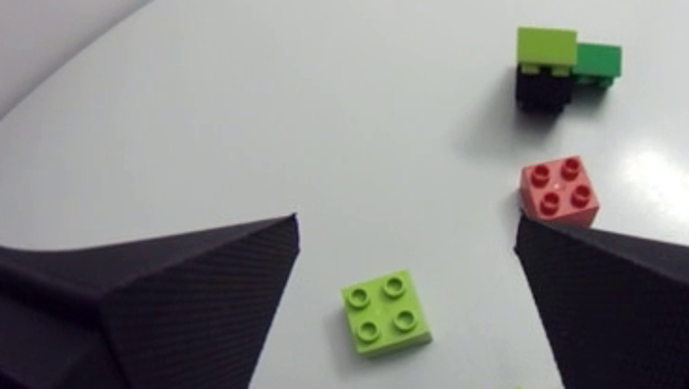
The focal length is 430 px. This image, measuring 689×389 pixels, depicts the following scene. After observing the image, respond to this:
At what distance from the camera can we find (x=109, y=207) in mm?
285

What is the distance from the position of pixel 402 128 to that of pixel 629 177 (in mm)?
136

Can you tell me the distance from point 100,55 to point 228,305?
0.466m

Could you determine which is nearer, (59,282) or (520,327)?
(59,282)

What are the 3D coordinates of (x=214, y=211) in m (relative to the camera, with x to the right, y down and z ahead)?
(-0.080, 0.012, 0.257)

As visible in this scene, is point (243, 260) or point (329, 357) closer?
point (243, 260)

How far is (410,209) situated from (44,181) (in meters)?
0.334

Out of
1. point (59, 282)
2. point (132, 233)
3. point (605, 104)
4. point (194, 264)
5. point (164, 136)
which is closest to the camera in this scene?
point (59, 282)

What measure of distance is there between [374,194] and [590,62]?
14.4 centimetres

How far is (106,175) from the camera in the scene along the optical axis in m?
0.305

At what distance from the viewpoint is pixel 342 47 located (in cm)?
30.9

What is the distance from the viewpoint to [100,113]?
1.164 ft

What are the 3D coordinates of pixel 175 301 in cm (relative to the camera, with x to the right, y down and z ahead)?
(-2.8, 1.8, 6.5)

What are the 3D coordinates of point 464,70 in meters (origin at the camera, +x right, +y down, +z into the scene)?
(0.079, -0.081, 0.264)

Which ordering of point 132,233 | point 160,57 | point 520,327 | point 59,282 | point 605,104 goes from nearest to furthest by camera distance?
1. point 59,282
2. point 520,327
3. point 605,104
4. point 132,233
5. point 160,57

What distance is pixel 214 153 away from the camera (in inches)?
11.20

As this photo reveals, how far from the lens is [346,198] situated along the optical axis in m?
0.238

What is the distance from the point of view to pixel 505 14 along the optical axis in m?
0.284

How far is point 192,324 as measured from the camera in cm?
7.0

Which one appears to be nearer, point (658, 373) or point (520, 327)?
point (658, 373)

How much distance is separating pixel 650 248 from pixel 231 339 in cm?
8.3

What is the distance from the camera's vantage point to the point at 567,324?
81 millimetres

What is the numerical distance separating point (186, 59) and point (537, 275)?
0.354 meters
